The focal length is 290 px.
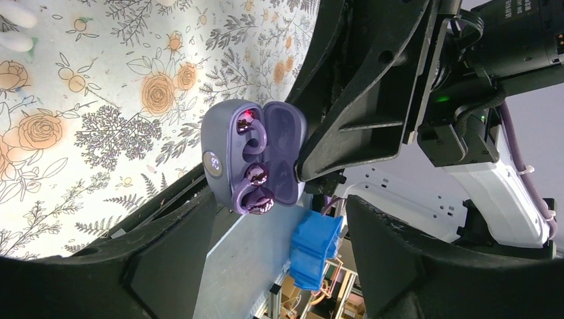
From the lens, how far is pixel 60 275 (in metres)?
0.05

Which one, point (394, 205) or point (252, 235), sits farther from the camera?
point (252, 235)

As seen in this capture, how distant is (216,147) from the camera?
0.471 ft

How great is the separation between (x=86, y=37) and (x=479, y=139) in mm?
340

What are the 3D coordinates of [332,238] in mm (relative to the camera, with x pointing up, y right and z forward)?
(-225, 147, 849)

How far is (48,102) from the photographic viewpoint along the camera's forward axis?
201 millimetres

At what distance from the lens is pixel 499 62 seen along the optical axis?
7.92 inches

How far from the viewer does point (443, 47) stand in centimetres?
20.7

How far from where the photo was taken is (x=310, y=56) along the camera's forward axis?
181 millimetres

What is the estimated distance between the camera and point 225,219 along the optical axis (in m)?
0.47

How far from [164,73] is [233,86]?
0.12 m

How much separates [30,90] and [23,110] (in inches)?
0.58

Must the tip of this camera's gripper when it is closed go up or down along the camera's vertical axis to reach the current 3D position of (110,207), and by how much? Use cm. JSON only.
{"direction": "down", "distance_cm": 2.4}

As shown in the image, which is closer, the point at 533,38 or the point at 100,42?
the point at 533,38

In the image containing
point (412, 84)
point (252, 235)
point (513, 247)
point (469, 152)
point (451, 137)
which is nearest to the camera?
point (412, 84)

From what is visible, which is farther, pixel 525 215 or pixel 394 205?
pixel 394 205

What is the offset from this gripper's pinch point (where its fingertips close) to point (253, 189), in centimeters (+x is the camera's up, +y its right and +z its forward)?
(0.4, -1.4, 1.2)

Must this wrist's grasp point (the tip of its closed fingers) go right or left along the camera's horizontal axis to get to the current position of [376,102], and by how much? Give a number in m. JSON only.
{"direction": "right", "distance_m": 0.060}

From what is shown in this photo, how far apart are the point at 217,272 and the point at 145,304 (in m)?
0.45

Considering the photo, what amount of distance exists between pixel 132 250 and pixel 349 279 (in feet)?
14.99

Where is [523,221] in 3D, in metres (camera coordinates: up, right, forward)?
(-0.070, 0.282, 0.333)

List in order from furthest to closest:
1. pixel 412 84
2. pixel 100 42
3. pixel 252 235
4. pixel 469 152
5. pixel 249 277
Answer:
1. pixel 249 277
2. pixel 252 235
3. pixel 469 152
4. pixel 100 42
5. pixel 412 84

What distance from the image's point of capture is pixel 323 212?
934 millimetres

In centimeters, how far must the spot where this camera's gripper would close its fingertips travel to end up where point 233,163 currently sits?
2.9

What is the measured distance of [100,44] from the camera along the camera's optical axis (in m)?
0.22

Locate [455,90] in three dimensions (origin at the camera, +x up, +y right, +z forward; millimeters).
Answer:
(61, 147, 242)

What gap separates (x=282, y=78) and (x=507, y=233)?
1.337 ft
